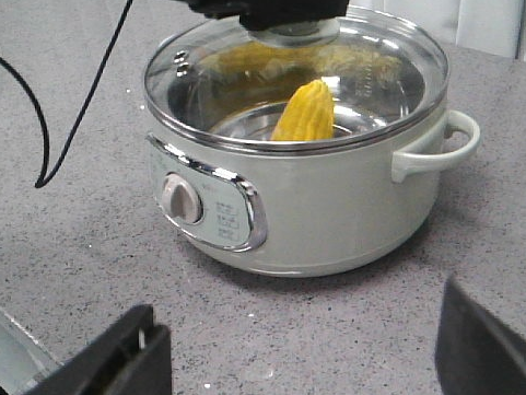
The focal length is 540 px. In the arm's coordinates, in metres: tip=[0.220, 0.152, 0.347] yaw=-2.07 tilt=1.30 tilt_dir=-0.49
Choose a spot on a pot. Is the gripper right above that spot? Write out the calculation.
Pot: pixel (296, 209)
Going straight down, the gripper lands: below the image
Error right in the image ≈ -0.007 m
Error up in the image ≈ 0.211 m
Image right, in the arm's axes = (cos(yaw), sin(yaw)) = (cos(-2.07), sin(-2.07)) = (-0.479, -0.878)
Image up, in the arm's axes = (-sin(yaw), cos(yaw)) = (0.878, -0.479)
Move = error right × image right + error up × image up = -0.007 × (-0.479, -0.878) + 0.211 × (0.878, -0.479) = (0.189, -0.095) m
New position = tip + move = (0.220, 0.152) + (0.189, -0.095) = (0.409, 0.057) m
Length of the move = √(0.189² + (-0.095)²) = 0.212 m
Lined up (within 0.02 m)? 0.212 ≥ 0.02, so no
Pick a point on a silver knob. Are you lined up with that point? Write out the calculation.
Silver knob: pixel (179, 199)
Going straight down, the gripper lands: below the image
Error right in the image ≈ -0.089 m
Error up in the image ≈ 0.230 m
Image right, in the arm's axes = (cos(yaw), sin(yaw)) = (cos(-2.07), sin(-2.07)) = (-0.479, -0.878)
Image up, in the arm's axes = (-sin(yaw), cos(yaw)) = (0.878, -0.479)
Move = error right × image right + error up × image up = -0.089 × (-0.479, -0.878) + 0.230 × (0.878, -0.479) = (0.245, -0.032) m
New position = tip + move = (0.220, 0.152) + (0.245, -0.032) = (0.465, 0.120) m
Length of the move = √(0.245² + (-0.032)²) = 0.247 m
Lined up (within 0.02 m)? 0.247 ≥ 0.02, so no
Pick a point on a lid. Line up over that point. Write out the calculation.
Lid: pixel (221, 81)
Going straight down, the gripper lands: below the image
Error right in the image ≈ -0.074 m
Error up in the image ≈ 0.393 m
Image right, in the arm's axes = (cos(yaw), sin(yaw)) = (cos(-2.07), sin(-2.07)) = (-0.479, -0.878)
Image up, in the arm's axes = (-sin(yaw), cos(yaw)) = (0.878, -0.479)
Move = error right × image right + error up × image up = -0.074 × (-0.479, -0.878) + 0.393 × (0.878, -0.479) = (0.381, -0.123) m
New position = tip + move = (0.220, 0.152) + (0.381, -0.123) = (0.601, 0.029) m
Length of the move = √(0.381² + (-0.123)²) = 0.400 m
Lined up before moving (within 0.02 m)? 0.400 ≥ 0.02, so no
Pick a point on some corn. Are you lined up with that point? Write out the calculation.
Corn: pixel (306, 119)
Going straight down, the gripper lands: below the image
Error right in the image ≈ 0.003 m
Error up in the image ≈ 0.322 m
Image right, in the arm's axes = (cos(yaw), sin(yaw)) = (cos(-2.07), sin(-2.07)) = (-0.479, -0.878)
Image up, in the arm's axes = (-sin(yaw), cos(yaw)) = (0.878, -0.479)
Move = error right × image right + error up × image up = 0.003 × (-0.479, -0.878) + 0.322 × (0.878, -0.479) = (0.281, -0.157) m
New position = tip + move = (0.220, 0.152) + (0.281, -0.157) = (0.501, -0.005) m
Length of the move = √(0.281² + (-0.157)²) = 0.322 m
Lined up (within 0.02 m)? 0.322 ≥ 0.02, so no
